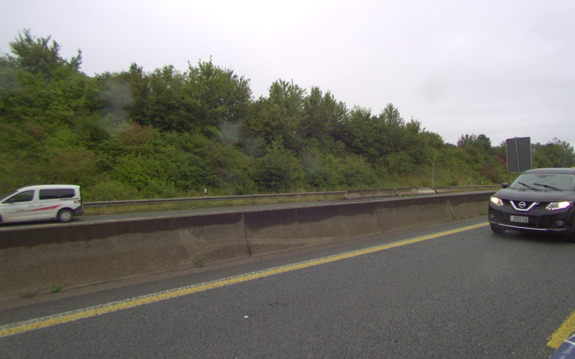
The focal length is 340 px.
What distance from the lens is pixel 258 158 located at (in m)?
35.3

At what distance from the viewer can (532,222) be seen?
7.61 metres

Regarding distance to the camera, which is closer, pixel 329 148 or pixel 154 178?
pixel 154 178

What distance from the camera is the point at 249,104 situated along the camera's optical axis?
4089 cm

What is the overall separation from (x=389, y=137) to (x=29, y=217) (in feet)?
154

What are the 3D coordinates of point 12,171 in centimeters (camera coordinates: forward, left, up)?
(2325, 1808, 52)

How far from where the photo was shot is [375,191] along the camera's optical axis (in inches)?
1420

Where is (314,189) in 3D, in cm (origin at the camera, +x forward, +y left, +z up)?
(3741, -294, -100)

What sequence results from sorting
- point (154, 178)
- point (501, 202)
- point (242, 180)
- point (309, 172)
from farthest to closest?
point (309, 172) → point (242, 180) → point (154, 178) → point (501, 202)

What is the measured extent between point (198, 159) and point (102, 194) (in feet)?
28.5

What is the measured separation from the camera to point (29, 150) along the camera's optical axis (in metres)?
25.0

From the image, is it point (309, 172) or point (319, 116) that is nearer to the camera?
point (309, 172)

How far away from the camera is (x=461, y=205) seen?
11917 millimetres

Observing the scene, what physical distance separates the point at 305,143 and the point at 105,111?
22270 mm

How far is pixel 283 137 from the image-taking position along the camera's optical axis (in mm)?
39969

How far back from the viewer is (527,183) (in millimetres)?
9522

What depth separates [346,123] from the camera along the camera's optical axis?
49097mm

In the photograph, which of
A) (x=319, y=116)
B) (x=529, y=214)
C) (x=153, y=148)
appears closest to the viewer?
(x=529, y=214)

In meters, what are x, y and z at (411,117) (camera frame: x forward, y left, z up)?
(59.22, -21.86, 10.42)

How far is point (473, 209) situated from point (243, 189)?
22151 mm

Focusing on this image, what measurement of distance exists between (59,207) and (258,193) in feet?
45.3

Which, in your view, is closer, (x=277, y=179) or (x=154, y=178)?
(x=154, y=178)

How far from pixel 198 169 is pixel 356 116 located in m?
30.2
